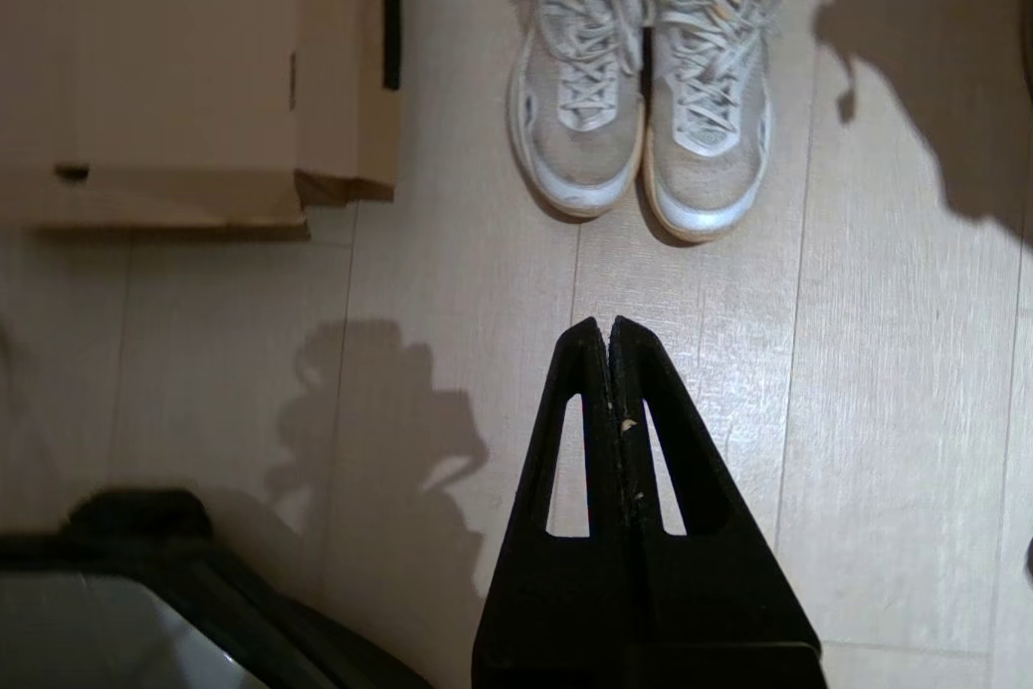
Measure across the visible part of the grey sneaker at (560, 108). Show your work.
True span: about 12.0 cm
Opposite edges: (508, 108), (643, 108)
Apparent span = 643 - 508 = 135 px
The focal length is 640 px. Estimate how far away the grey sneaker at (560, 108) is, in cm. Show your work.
Depth = focal length * true span / apparent span = 640 * 12.0 / 135 = 56.9 cm
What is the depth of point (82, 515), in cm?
48.3
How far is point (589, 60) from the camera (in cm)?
52.2
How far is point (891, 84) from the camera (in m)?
0.586
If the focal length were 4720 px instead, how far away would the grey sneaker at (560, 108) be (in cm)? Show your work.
Depth = focal length * true span / apparent span = 4720 * 12.0 / 135 = 419.6 cm
